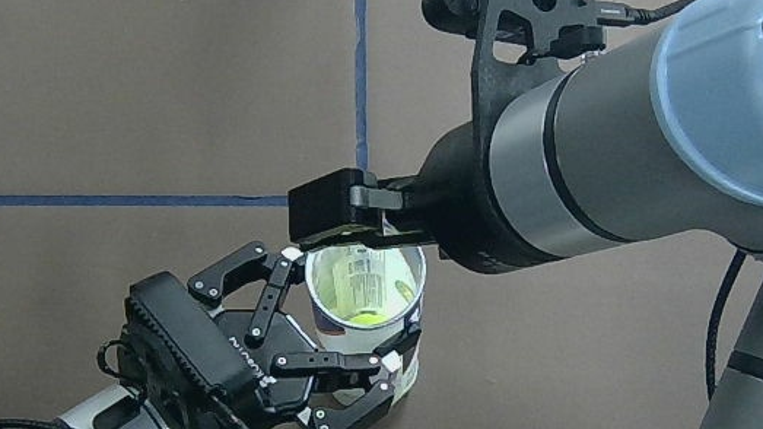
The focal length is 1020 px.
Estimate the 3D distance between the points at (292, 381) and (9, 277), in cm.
36.4
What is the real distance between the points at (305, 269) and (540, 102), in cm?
27.3
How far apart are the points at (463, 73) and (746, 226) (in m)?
0.616
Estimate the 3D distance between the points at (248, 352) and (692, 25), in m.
0.364
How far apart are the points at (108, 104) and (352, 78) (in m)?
0.224
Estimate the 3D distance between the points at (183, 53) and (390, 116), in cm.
20.3
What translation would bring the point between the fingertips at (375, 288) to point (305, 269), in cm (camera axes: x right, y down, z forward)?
-4.4, -1.1, -3.0
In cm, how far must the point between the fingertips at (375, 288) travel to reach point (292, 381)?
9.7
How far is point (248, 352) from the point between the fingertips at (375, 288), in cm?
10.3
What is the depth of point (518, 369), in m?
0.844
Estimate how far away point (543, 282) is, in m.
0.872
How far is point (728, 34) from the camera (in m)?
0.317
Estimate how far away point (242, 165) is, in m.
0.908
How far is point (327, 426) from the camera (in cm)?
60.9
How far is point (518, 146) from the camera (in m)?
0.413
